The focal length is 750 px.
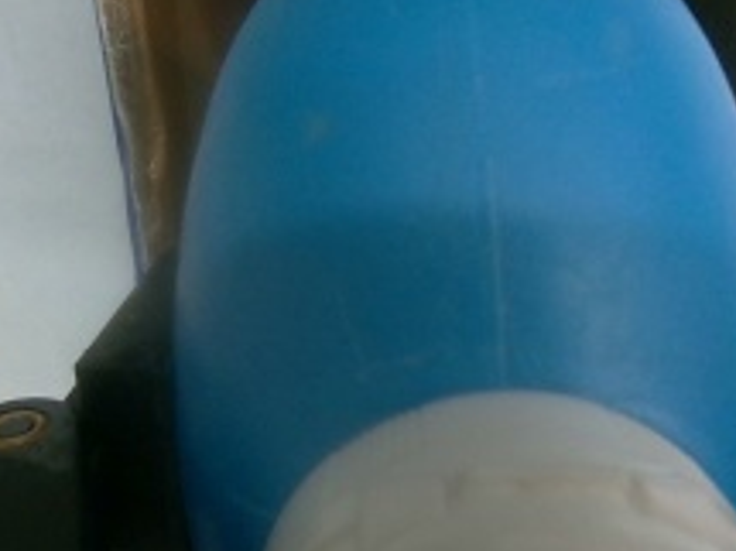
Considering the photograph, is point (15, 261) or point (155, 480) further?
point (15, 261)

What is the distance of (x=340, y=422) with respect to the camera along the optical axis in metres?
0.066

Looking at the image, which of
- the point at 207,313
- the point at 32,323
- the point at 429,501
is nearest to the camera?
the point at 429,501

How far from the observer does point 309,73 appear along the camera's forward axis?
73mm

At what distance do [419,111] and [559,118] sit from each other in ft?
0.043

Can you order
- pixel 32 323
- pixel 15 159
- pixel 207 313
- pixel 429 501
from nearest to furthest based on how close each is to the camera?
pixel 429 501, pixel 207 313, pixel 15 159, pixel 32 323

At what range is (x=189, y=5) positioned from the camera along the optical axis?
0.141 m

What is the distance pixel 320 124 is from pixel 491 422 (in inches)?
1.25

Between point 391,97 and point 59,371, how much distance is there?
11.19 inches

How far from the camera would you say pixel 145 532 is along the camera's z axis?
8.0cm

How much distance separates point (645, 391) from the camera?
0.066m

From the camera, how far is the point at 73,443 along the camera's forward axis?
0.071 m

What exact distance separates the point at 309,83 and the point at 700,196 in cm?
3.9

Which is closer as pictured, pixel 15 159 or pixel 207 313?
pixel 207 313

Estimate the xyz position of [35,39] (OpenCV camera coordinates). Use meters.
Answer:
(-0.121, -0.086, 0.268)

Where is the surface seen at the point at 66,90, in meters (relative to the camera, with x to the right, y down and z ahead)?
(-0.112, -0.069, 0.274)

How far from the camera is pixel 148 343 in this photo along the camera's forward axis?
0.079 metres

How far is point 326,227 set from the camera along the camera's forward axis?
6.9cm

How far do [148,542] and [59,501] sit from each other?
0.021 m

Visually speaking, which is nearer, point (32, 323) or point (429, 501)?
point (429, 501)

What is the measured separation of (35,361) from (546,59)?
0.295 m

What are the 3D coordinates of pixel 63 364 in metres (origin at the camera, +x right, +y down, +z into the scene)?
(-0.129, 0.038, 0.313)

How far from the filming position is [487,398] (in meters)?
0.063
